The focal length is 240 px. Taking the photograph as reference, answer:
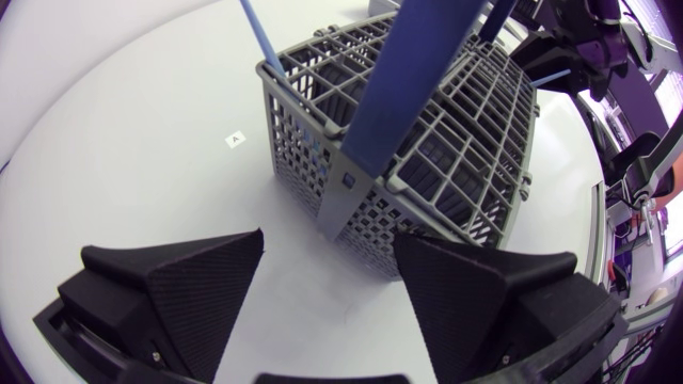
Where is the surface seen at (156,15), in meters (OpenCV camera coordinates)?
(-0.350, -0.317, 0.308)

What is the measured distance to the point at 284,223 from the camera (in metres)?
0.20

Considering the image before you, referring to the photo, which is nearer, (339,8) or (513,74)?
(513,74)

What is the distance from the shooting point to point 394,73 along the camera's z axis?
0.200 ft

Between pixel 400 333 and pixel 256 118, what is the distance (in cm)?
24.6

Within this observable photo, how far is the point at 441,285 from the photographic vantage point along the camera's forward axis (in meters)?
0.06

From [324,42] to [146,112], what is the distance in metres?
0.24

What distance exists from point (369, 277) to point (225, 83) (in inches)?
10.40

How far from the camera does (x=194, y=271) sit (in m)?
0.06

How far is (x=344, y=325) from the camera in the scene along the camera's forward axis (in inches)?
6.39

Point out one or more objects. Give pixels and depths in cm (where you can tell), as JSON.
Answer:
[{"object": "small white tag", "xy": [236, 138], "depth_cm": 22.7}, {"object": "basket", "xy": [428, 139]}]

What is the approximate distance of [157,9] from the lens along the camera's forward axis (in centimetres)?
29.9

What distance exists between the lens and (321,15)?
1.232ft

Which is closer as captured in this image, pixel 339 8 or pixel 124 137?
pixel 124 137

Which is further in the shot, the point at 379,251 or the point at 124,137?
the point at 124,137

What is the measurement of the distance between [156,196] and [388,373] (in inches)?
10.21

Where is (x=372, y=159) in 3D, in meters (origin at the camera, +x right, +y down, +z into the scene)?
(0.014, -0.005, 0.082)

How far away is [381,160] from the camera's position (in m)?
0.08
